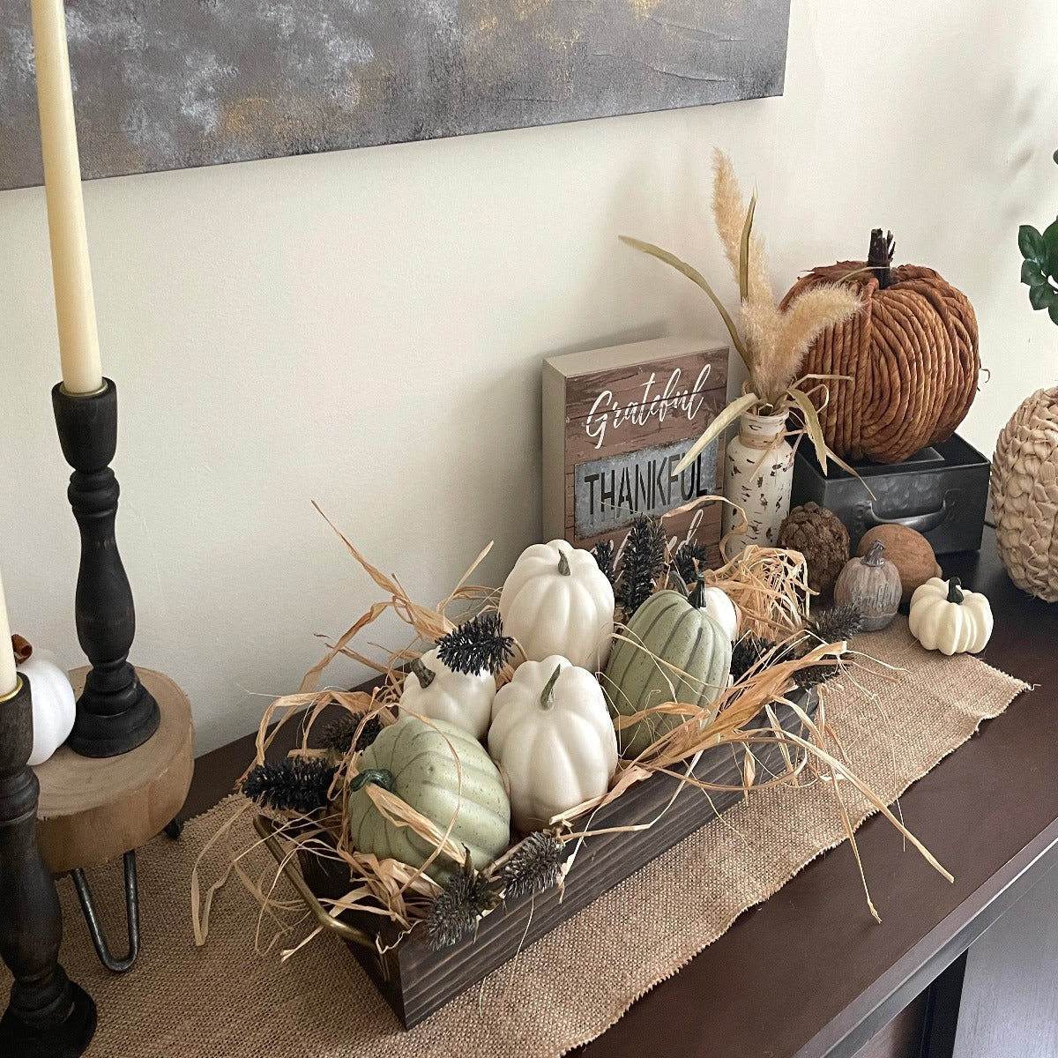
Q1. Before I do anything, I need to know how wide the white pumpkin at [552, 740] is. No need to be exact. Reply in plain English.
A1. The estimated width of the white pumpkin at [552, 740] is 8 centimetres.

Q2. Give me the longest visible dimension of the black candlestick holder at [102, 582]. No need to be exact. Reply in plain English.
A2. The estimated length of the black candlestick holder at [102, 582] is 24 centimetres.

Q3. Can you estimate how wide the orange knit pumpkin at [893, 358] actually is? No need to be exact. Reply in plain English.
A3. To fit around the orange knit pumpkin at [893, 358], the fingers should spread 20 centimetres.

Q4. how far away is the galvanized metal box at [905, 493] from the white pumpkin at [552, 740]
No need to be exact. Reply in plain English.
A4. Measured point to point, the white pumpkin at [552, 740] and the galvanized metal box at [905, 493] are 55 centimetres apart.

